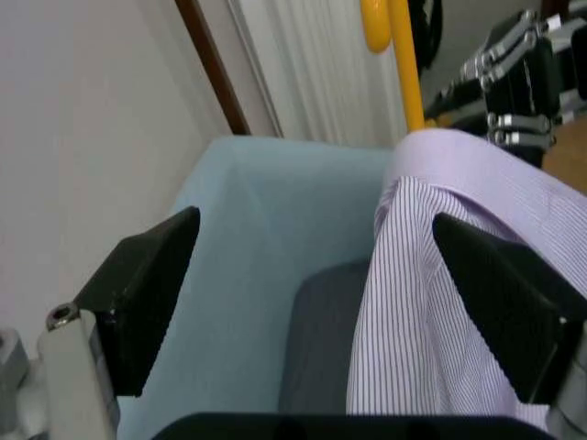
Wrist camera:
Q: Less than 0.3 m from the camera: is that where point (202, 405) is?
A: No.
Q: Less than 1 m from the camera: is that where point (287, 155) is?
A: Yes.
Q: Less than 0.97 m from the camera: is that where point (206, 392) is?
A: Yes.
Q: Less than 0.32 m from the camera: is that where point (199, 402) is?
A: No.
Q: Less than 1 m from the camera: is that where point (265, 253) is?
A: Yes.
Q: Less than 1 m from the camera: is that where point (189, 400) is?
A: Yes.
